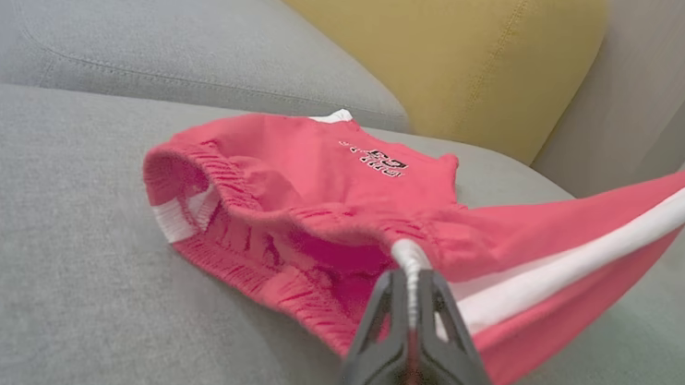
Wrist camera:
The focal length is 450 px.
The camera sees the spot at x=380, y=153 at a depth of 41.7 cm.
Taking depth into account, the spot at x=380, y=153 and the spot at x=635, y=310 are 26.7 cm apart.
Measured in 3D, the distance from the spot at x=18, y=276 to the spot at x=601, y=16 is 92.8 cm.
Between the spot at x=10, y=40 and the spot at x=601, y=16, the one closer to the camera is the spot at x=10, y=40.
The estimated depth of the spot at x=497, y=71 from the camera is 76.3 cm.
The photo places the spot at x=630, y=239 at a depth of 16.3 cm.
The range from the camera to the spot at x=18, y=276 is 18.6 cm.
